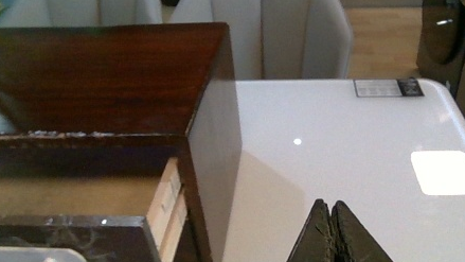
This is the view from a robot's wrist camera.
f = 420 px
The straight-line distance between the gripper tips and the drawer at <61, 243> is 0.271 m.
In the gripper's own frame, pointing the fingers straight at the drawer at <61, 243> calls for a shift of 0.173 m left and 0.156 m down.
